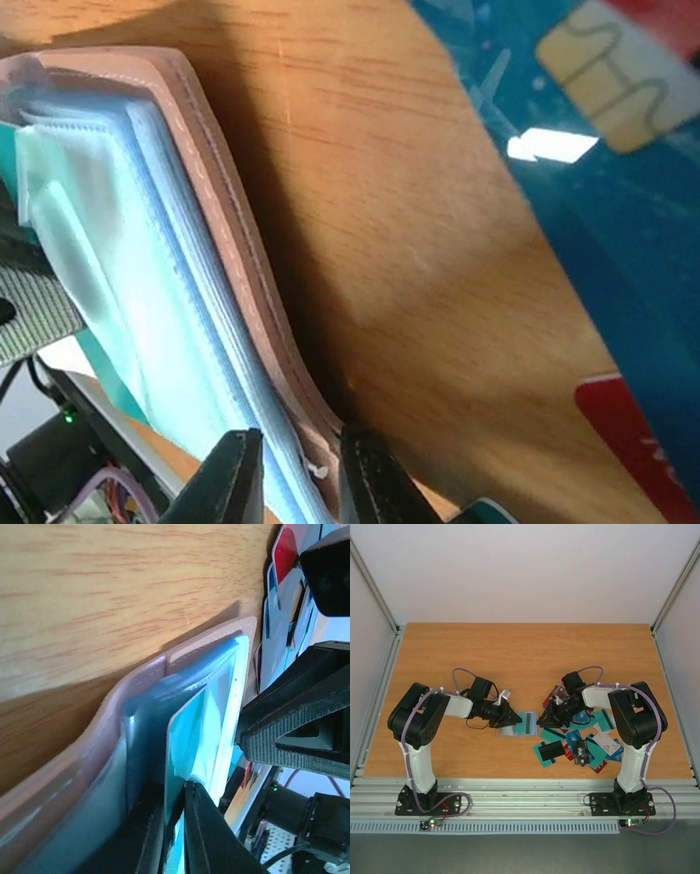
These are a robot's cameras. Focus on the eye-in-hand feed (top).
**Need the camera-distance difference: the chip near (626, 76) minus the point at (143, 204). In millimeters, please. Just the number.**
-47

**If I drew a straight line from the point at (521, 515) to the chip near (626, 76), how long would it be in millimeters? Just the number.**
61

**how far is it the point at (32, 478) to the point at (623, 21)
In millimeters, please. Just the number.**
489

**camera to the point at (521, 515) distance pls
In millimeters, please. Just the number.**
78

